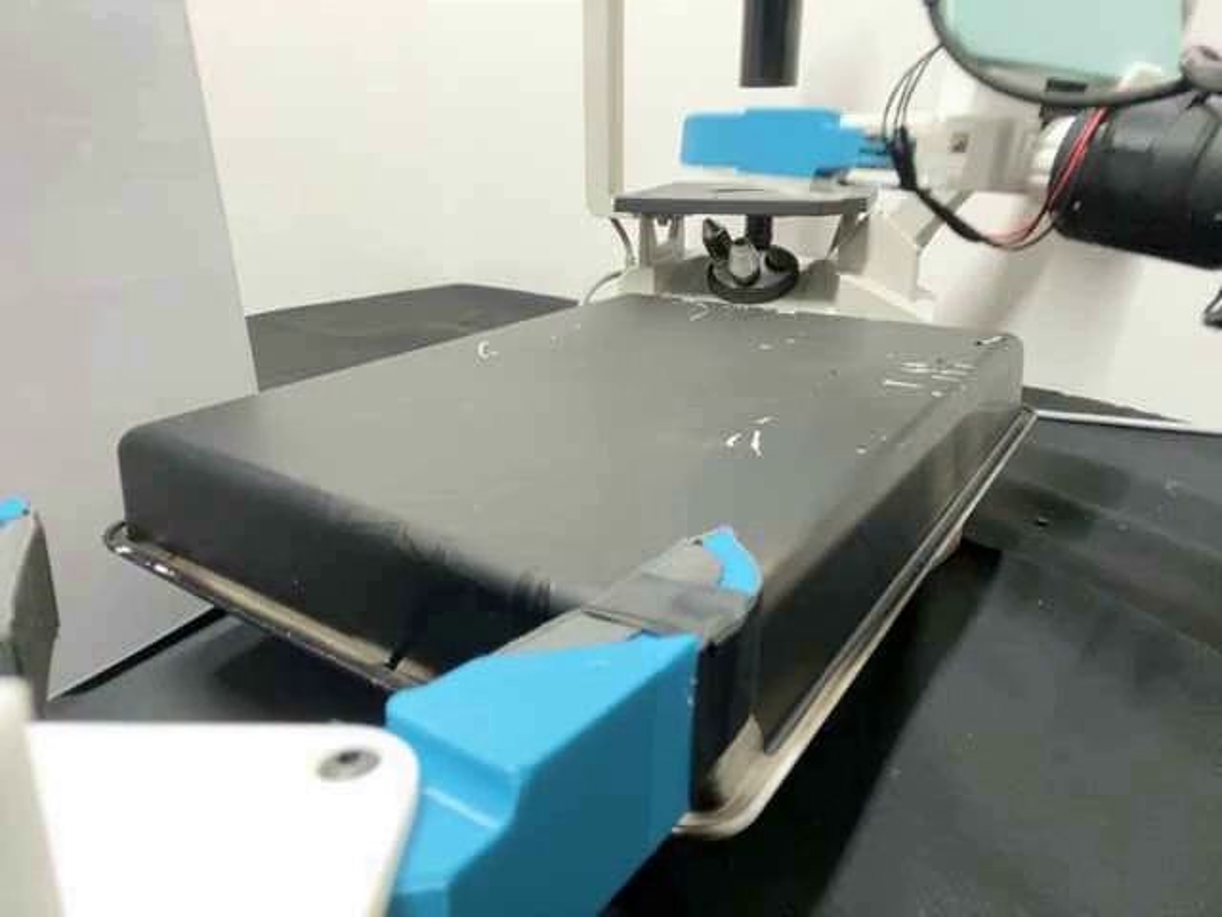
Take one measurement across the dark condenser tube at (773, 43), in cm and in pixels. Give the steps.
Actual size ≈ 3.6 cm
Endpoints: (741, 43), (799, 43)
Apparent size = 799 - 741 = 58 px
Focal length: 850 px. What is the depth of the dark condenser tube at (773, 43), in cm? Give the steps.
Distance from the camera = focal length * actual size / apparent size = 850 * 3.6 / 58 = 52.8 cm
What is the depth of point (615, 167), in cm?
59.7
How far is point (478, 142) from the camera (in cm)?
100.6
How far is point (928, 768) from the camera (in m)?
0.30
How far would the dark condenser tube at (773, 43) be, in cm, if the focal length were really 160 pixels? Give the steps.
Distance from the camera = focal length * actual size / apparent size = 160 * 3.6 / 58 = 9.9 cm
